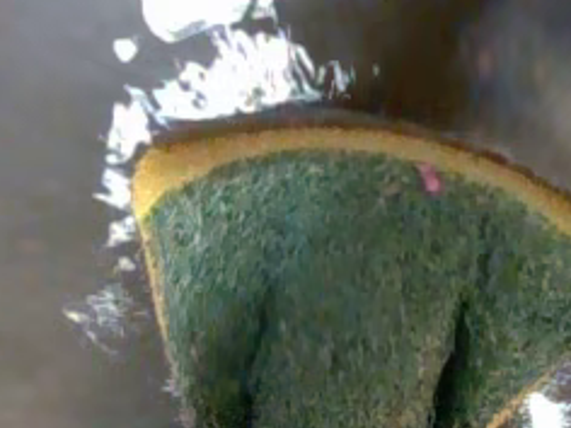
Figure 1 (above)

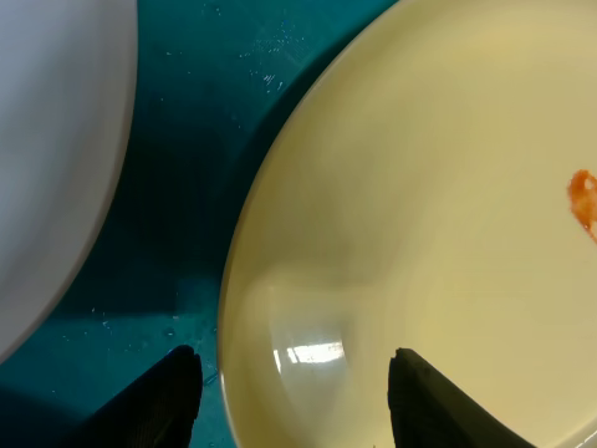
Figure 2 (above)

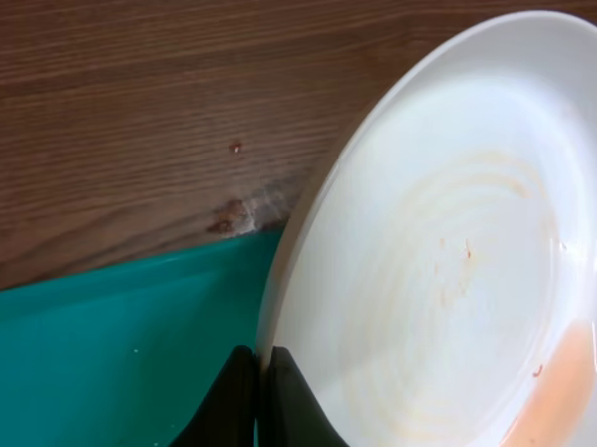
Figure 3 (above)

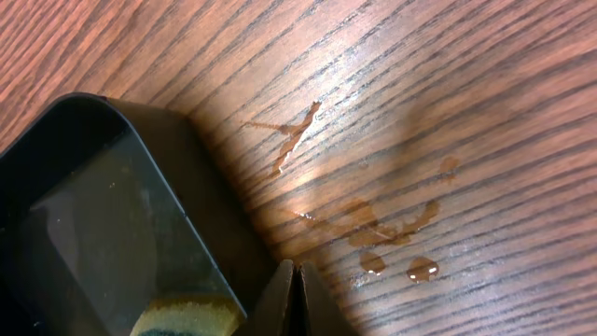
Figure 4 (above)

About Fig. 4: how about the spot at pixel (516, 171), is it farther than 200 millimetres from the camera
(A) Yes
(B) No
(B) No

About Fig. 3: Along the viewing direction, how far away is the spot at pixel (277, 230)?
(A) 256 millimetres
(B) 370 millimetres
(A) 256 millimetres

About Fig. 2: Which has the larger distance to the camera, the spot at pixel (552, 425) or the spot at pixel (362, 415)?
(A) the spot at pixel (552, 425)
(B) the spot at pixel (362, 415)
(A) the spot at pixel (552, 425)

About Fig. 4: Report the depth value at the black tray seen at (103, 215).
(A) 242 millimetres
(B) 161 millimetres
(B) 161 millimetres

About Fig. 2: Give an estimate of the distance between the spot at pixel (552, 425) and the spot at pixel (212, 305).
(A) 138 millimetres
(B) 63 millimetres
(A) 138 millimetres

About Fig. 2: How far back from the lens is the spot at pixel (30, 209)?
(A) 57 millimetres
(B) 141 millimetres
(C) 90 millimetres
(C) 90 millimetres

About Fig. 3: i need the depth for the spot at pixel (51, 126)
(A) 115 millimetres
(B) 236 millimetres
(B) 236 millimetres

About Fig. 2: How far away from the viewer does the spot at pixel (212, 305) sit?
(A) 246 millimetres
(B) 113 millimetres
(B) 113 millimetres

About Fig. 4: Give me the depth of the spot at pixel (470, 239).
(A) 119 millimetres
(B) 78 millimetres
(A) 119 millimetres

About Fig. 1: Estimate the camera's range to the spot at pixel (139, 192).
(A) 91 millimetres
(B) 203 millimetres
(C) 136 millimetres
(A) 91 millimetres

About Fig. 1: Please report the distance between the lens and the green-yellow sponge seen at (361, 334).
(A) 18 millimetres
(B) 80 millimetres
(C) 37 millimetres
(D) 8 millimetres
(B) 80 millimetres

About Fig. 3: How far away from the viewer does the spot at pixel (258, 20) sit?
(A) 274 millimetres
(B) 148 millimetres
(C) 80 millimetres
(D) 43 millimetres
(A) 274 millimetres

